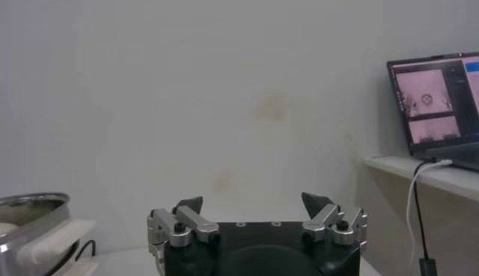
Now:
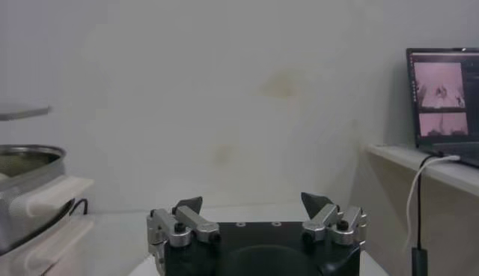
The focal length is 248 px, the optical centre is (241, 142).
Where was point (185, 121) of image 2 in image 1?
[183, 153]
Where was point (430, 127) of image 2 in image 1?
[422, 134]
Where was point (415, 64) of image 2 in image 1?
[397, 75]
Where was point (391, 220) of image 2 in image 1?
[400, 230]
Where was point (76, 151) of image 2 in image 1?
[82, 194]
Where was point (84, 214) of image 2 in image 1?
[93, 255]
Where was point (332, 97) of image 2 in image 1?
[322, 115]
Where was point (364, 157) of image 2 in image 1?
[363, 170]
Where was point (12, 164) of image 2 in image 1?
[20, 213]
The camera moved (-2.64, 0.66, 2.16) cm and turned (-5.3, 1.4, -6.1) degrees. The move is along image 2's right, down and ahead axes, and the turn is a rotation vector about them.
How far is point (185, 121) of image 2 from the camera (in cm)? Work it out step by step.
In image 1: (183, 153)
Lens distortion: small
With the camera's turn undone = (183, 153) rotated by (5.3, -1.4, 6.1) degrees = (177, 123)
Disparity in x = 177 - 185 = -8 px, too small to triangulate
Estimated depth ~ 62.2 cm
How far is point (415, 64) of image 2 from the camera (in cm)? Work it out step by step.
In image 1: (397, 75)
Lens distortion: small
With the camera's turn undone = (397, 75) rotated by (5.3, -1.4, 6.1) degrees = (400, 68)
Disparity in x = 400 - 415 = -15 px
Pixels from centre = 400 - 241 = 159 px
Depth = (focal length * move right - pixels from centre * move ahead) / disparity = (248 * (-2.64) - 159 * 2.16) / (-15) = (-654.72 - 343.44) / (-15) = -998.16 / (-15) = 66.5 cm
